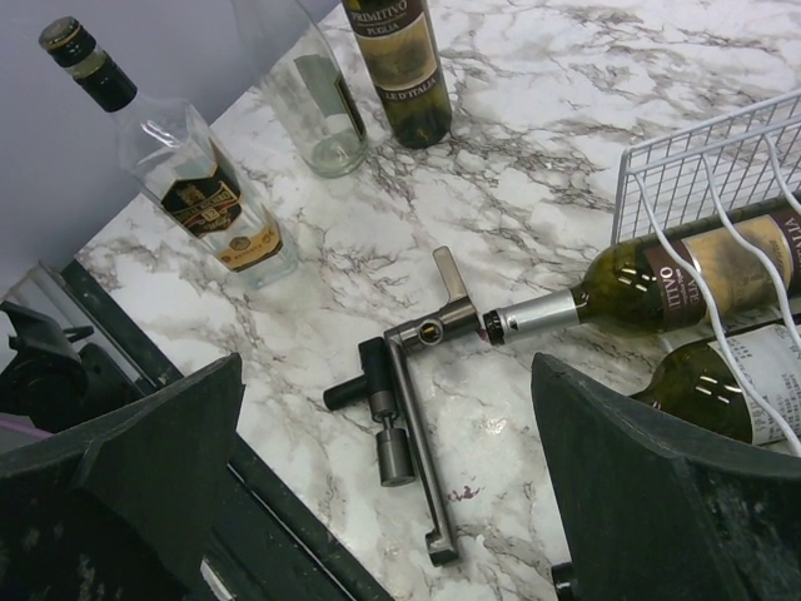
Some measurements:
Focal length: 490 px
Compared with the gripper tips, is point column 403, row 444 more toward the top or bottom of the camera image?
Point column 403, row 444 is nearer the bottom of the camera image than the gripper tips.

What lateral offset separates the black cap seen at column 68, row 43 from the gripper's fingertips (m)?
I'd say 0.206 meters to the left.

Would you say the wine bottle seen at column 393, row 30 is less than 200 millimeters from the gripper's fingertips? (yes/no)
No.

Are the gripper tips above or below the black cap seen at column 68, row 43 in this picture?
In the picture, the gripper tips are below the black cap seen at column 68, row 43.

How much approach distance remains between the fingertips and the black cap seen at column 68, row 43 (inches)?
About 9.6 inches, forward only.

